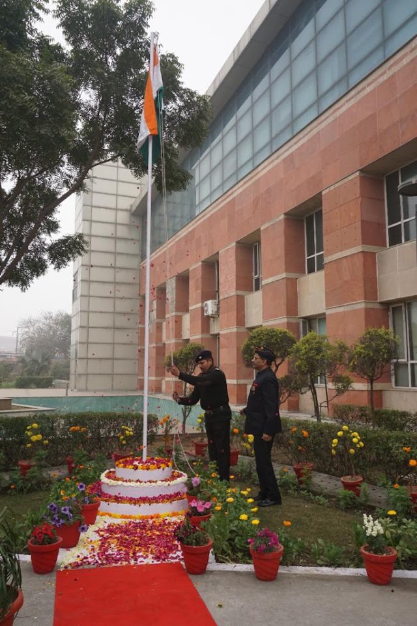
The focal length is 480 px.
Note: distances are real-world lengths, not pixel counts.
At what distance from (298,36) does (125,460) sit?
17.6 m

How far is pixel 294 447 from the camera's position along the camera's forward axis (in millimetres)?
8414

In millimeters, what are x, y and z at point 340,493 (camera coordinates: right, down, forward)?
(1720, 2353, 6219)

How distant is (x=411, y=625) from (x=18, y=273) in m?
12.1

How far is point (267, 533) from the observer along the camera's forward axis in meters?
4.09

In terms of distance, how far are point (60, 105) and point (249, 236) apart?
12647mm

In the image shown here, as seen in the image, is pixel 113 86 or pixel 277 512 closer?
pixel 277 512

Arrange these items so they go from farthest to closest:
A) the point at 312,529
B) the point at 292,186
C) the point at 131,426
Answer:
the point at 292,186, the point at 131,426, the point at 312,529

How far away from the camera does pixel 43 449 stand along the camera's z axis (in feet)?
29.3

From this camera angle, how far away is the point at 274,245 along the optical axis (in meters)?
18.4

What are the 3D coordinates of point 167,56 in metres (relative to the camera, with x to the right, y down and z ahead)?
(-0.95, -6.00, 11.18)

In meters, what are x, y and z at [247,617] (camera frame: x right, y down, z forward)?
(0.27, 2.14, 3.34)

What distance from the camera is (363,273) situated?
13.9m

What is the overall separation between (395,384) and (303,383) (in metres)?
3.33

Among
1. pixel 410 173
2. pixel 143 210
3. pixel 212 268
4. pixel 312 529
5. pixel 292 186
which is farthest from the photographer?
pixel 143 210

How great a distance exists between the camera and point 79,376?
35.6 metres

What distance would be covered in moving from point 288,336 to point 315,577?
9530 millimetres

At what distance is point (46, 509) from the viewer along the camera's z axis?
4.80 m

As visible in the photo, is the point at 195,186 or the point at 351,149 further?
the point at 195,186

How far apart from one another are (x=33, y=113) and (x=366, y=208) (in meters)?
9.54

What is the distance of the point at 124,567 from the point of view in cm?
420

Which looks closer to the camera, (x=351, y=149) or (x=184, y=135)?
(x=184, y=135)

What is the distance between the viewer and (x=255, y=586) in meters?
3.86
